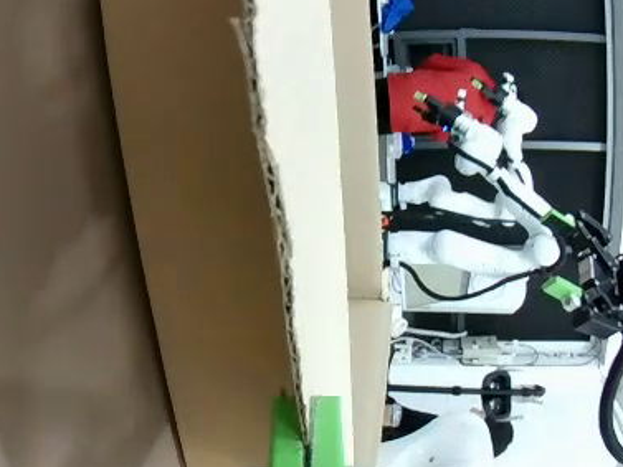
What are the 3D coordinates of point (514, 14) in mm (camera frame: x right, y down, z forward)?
(1558, -1691, 4209)

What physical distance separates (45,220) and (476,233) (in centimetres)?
188.4

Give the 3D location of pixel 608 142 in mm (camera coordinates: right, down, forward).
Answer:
(2322, -734, 4262)

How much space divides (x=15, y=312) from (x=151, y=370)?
0.348 feet

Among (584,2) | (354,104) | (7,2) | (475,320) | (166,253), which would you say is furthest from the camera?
(475,320)

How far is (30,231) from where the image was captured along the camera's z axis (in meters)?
0.193

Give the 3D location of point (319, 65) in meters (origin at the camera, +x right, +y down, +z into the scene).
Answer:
(0.003, -0.057, 0.199)

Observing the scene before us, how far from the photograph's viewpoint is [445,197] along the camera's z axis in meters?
2.764

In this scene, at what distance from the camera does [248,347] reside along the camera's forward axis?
238mm

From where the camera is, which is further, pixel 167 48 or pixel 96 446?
pixel 96 446

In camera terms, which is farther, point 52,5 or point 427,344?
point 427,344

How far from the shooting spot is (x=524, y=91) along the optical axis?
4.385m

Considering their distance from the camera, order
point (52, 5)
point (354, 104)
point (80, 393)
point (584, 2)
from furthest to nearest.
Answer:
point (584, 2), point (354, 104), point (80, 393), point (52, 5)

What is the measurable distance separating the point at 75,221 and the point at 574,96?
471.1 centimetres

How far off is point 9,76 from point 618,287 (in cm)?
64.1

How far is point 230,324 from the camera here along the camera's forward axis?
0.238 meters

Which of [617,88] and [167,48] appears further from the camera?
[617,88]

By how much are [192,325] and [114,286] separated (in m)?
0.038

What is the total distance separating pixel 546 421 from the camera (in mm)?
4372

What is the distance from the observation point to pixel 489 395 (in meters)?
1.928

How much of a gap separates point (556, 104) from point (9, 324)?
15.556 feet

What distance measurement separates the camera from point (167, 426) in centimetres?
29.5

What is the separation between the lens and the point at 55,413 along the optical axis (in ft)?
0.660
